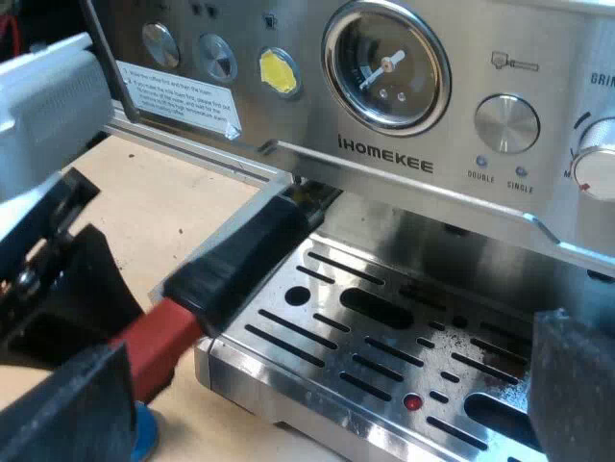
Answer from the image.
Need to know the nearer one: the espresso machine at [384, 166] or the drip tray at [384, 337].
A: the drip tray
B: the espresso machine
B
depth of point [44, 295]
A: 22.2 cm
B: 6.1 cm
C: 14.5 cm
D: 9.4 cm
A
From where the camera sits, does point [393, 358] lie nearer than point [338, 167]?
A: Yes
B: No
B
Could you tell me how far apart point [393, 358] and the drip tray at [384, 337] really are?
1.8 cm
